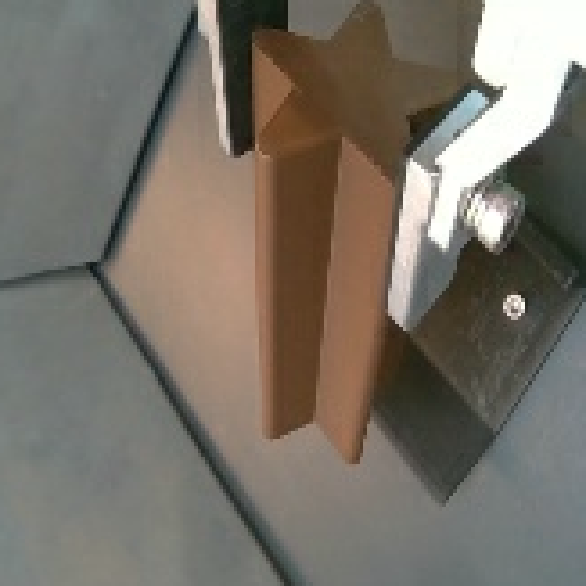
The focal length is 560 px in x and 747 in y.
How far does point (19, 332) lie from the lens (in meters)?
0.445

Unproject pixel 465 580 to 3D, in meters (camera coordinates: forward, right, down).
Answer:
(0.298, 0.093, 0.117)

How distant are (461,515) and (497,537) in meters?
0.020

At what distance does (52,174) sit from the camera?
43.2 centimetres

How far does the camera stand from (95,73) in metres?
0.407

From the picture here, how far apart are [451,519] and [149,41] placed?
310 millimetres

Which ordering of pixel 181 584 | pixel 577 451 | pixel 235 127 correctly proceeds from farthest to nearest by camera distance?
pixel 181 584
pixel 577 451
pixel 235 127

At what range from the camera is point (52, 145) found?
42.5cm

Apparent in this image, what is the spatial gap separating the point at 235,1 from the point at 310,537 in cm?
27.8

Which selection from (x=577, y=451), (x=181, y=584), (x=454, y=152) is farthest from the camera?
(x=181, y=584)

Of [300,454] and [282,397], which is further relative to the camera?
[300,454]

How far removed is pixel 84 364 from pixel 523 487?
31.6 centimetres

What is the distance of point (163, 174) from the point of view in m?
0.424

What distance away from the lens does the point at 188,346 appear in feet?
1.353

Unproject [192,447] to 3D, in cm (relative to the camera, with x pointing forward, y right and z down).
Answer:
(39.7, -7.1, 8.2)

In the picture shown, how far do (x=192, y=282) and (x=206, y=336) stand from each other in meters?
0.032

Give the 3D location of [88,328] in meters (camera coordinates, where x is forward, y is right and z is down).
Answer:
(0.444, -0.161, 0.021)

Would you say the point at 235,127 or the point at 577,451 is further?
the point at 577,451

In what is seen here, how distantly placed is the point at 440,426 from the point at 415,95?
18.0 centimetres

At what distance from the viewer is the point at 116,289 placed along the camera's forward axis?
45.7 centimetres

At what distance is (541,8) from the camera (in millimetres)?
67

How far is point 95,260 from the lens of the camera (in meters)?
0.458

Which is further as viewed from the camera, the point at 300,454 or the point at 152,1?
the point at 152,1
